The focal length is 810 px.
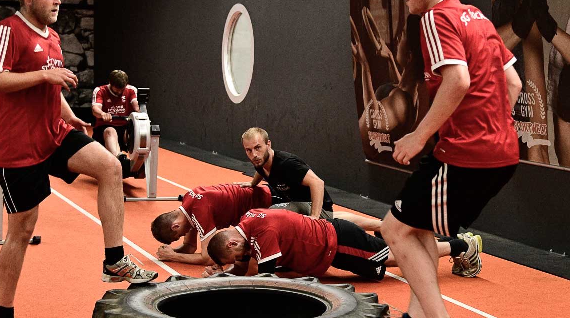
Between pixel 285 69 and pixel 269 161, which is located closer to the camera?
pixel 269 161

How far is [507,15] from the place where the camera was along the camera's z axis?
588cm

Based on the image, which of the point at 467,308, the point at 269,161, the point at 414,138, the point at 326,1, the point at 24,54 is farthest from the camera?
the point at 326,1

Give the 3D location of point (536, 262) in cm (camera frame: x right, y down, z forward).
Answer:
(172, 71, 559)

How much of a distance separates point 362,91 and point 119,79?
8.76 ft

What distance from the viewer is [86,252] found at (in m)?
5.66

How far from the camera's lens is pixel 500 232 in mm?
6394

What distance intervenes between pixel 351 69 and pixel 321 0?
3.34 ft

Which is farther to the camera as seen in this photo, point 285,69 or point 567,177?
point 285,69

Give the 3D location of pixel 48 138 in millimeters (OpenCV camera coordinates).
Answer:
(-1027, -90, 3481)

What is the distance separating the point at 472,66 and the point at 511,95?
13.1 inches

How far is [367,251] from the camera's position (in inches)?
190

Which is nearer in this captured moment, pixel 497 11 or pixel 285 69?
pixel 497 11

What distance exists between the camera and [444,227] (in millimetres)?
2811

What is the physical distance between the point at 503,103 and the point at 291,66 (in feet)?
22.1

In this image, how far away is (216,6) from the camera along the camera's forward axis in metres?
11.5

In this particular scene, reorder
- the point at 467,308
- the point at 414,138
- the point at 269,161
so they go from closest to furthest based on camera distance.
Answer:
1. the point at 414,138
2. the point at 467,308
3. the point at 269,161

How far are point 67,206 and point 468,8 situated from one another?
5.36 metres

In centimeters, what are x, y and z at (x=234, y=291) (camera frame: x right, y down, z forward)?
(-22, 57, 352)

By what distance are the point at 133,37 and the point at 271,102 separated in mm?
5614

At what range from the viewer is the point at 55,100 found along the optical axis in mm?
3568

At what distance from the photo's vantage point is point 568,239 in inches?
225

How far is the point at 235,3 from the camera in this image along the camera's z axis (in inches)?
431
